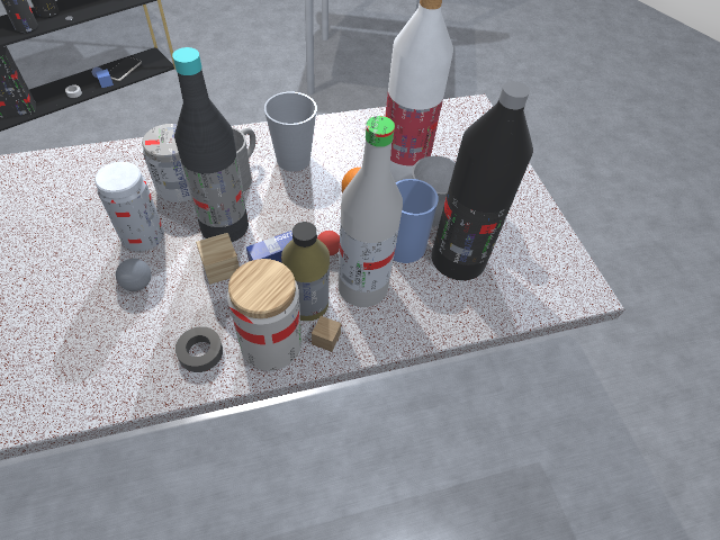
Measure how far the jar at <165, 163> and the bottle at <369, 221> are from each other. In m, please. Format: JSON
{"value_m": 0.371}

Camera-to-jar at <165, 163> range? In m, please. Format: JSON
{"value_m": 0.812}

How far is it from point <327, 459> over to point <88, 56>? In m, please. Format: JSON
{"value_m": 1.845}

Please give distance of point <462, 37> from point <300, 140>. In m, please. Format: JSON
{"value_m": 1.768}

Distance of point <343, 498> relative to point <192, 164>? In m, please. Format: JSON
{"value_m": 0.839}

